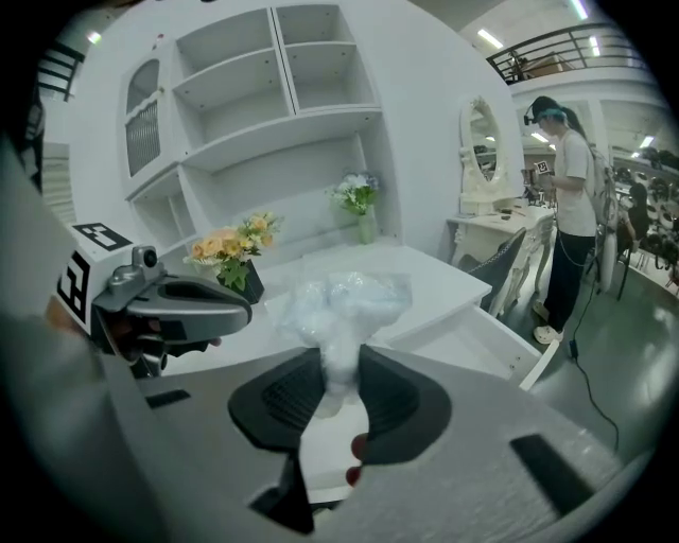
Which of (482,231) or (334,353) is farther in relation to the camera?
(482,231)

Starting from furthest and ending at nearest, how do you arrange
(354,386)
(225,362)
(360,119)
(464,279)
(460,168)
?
(460,168)
(360,119)
(464,279)
(225,362)
(354,386)

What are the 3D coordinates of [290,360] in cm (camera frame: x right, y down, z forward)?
(-2.8, 5.2, 7.9)

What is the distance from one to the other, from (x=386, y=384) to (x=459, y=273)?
424mm

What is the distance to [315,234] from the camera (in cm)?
76.8

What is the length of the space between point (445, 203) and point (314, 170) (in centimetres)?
80.2

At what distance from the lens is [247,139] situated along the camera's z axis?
39.7cm

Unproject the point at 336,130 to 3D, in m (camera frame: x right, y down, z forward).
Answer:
(-0.015, -0.550, 0.538)

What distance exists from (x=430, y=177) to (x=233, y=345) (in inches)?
44.48

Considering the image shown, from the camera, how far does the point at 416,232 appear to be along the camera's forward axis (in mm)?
894

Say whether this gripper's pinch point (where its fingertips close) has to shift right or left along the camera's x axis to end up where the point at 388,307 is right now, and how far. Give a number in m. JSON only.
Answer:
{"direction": "right", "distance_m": 0.041}

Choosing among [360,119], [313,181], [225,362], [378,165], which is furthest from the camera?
[313,181]

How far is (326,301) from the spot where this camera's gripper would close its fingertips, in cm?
2.8

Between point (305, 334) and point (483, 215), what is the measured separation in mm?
1189

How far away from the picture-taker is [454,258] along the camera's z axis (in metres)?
0.971

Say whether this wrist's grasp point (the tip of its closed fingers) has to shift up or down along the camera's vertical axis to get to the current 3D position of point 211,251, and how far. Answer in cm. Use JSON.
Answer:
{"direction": "up", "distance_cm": 7.9}

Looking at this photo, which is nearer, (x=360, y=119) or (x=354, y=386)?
(x=354, y=386)

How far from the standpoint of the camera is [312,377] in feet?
0.270

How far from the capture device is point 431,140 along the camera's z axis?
0.696 m

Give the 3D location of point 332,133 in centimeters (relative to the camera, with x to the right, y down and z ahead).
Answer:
(-3.3, -55.2, 55.2)

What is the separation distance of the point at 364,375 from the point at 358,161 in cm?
82.0

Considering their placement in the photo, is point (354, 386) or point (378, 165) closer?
point (354, 386)

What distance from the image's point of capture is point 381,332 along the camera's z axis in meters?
0.271

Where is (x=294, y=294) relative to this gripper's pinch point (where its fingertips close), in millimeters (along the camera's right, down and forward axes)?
(-26, -33, 3)

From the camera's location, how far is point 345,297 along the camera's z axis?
0.356 ft

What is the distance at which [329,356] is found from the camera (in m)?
0.094

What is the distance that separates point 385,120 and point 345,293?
0.622 meters
